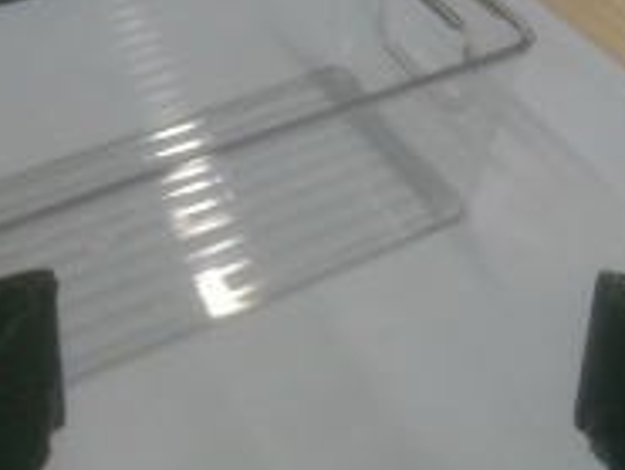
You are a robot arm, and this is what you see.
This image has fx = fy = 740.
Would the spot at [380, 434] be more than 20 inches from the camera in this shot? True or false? False
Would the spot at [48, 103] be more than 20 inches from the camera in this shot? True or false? False
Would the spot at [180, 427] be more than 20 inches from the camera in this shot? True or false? False
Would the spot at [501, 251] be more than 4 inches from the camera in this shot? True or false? True
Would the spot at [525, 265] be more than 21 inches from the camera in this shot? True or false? False
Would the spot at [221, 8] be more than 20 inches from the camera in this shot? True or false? False
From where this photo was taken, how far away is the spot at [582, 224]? 10.5 inches
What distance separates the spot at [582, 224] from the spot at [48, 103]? 7.6 inches
